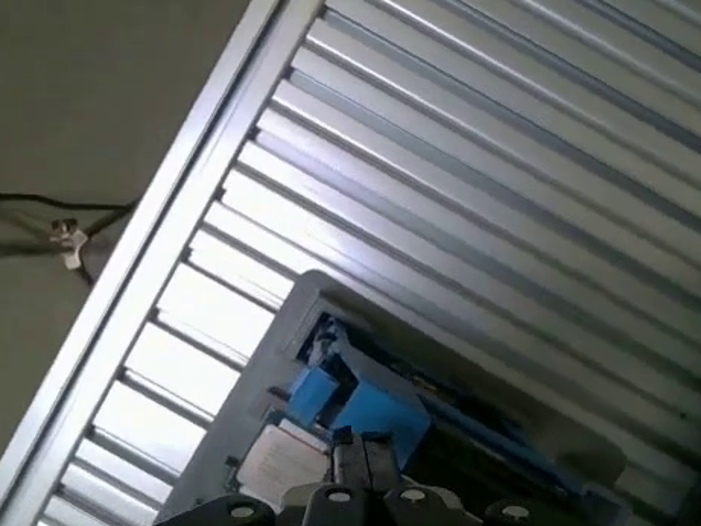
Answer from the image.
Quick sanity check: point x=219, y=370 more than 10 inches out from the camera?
yep
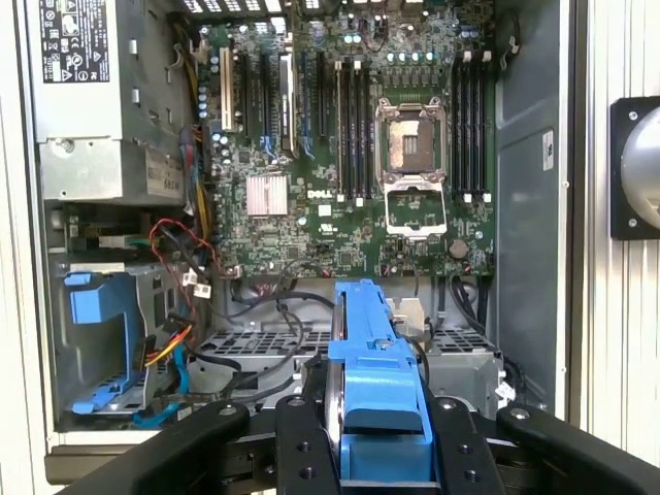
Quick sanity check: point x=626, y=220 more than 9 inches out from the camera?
yep
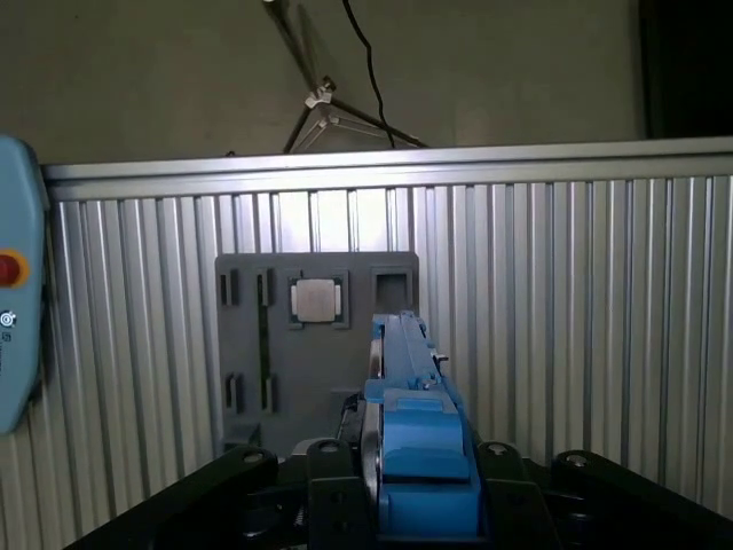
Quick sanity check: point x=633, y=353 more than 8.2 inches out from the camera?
yep
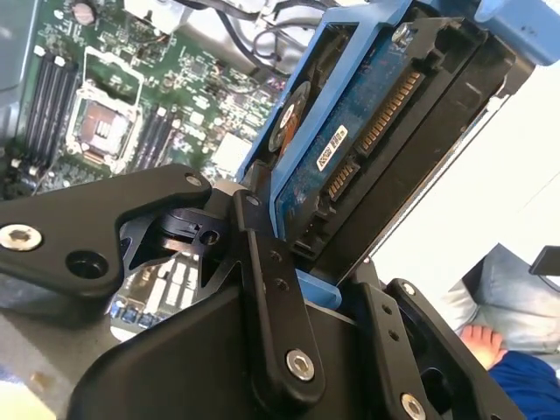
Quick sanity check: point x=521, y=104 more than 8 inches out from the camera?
yep
